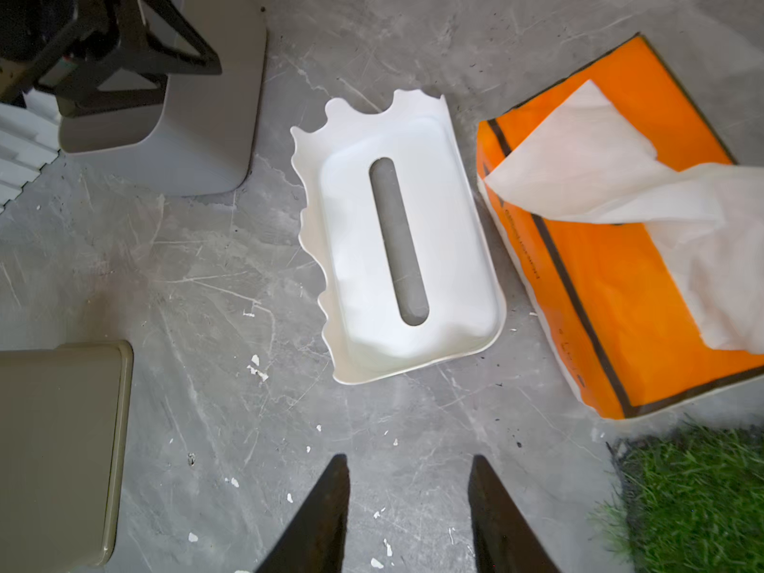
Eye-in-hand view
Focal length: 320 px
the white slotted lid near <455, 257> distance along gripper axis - 0.171 m
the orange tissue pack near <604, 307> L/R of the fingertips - right
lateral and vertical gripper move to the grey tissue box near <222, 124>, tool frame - left 0.165 m, up 0.081 m
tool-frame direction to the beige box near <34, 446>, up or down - down
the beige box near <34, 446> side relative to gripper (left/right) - left
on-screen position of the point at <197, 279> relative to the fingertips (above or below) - above
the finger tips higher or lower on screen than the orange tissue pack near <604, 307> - lower
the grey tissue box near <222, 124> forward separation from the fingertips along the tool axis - 0.256 m
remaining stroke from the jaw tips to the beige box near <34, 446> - 0.123 m
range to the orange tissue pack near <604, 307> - 0.146 m
